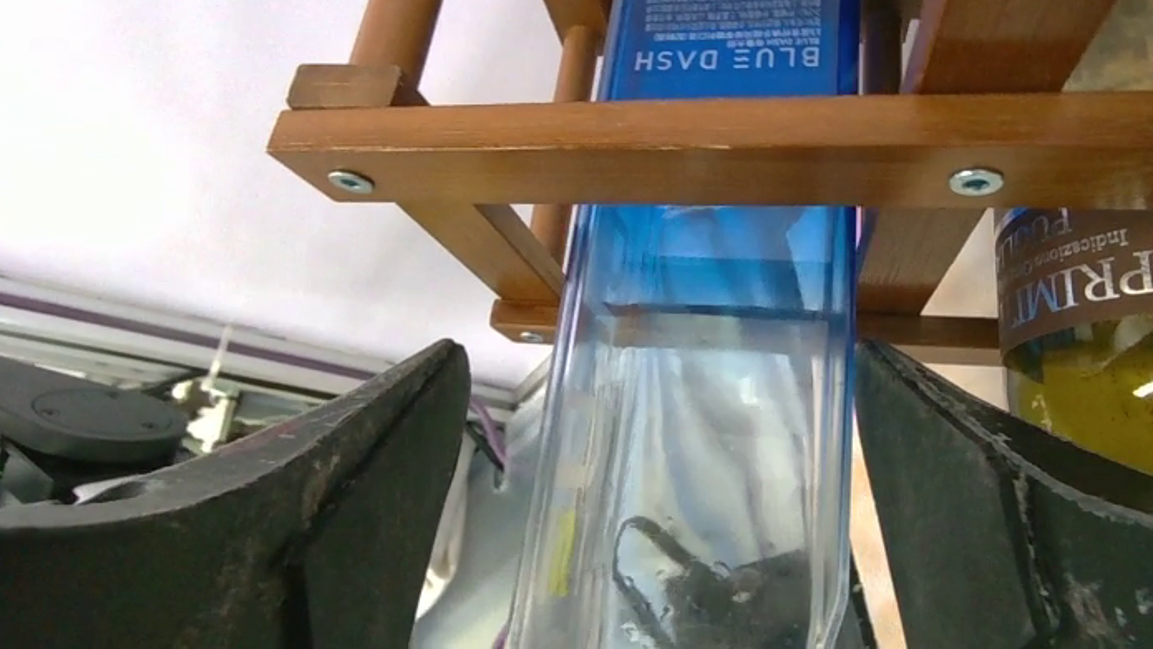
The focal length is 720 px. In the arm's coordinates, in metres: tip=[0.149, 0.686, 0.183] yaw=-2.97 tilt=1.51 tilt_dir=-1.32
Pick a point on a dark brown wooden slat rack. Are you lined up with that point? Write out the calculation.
Dark brown wooden slat rack: pixel (1138, 143)
Where the gripper would land if lowered vertically: (661, 354)
Gap right in the image ≈ 0.092 m
Gap up in the image ≈ -0.004 m
Image right, in the arm's axes = (cos(yaw), sin(yaw)) = (cos(-2.97), sin(-2.97)) = (-0.985, -0.171)
Image up, in the arm's axes = (-sin(yaw), cos(yaw)) = (0.171, -0.985)
Move = gap right × image right + gap up × image up = 0.092 × (-0.985, -0.171) + (-0.004) × (0.171, -0.985) = (-0.091, -0.012) m
Goal = tip + move = (0.149, 0.686) + (-0.091, -0.012) = (0.058, 0.674) m
Distance to move = √((-0.091)² + (-0.012)²) = 0.092 m
Lined up (within 0.02 m)? 0.092 ≥ 0.02, so no
